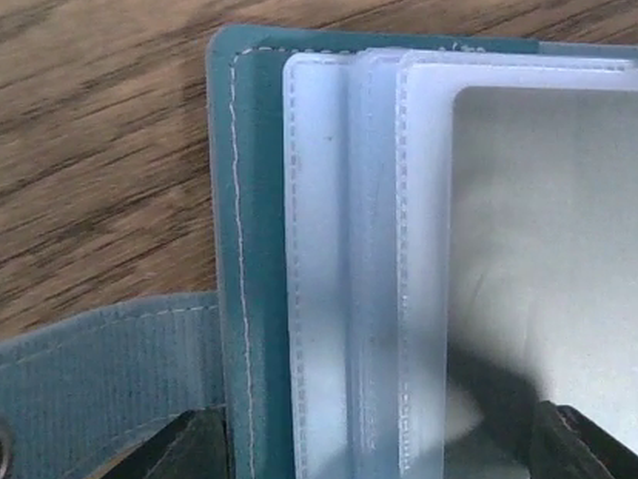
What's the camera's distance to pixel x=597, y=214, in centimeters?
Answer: 8.9 cm or so.
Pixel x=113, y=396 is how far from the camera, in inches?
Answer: Estimated at 3.7 in.
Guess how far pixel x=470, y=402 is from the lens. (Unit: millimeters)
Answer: About 91 mm from the camera.
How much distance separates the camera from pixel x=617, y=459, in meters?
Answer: It's roughly 0.070 m from the lens.
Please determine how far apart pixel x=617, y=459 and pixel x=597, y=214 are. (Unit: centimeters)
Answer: It comes to 3.6 cm.
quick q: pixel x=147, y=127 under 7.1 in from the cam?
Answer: yes
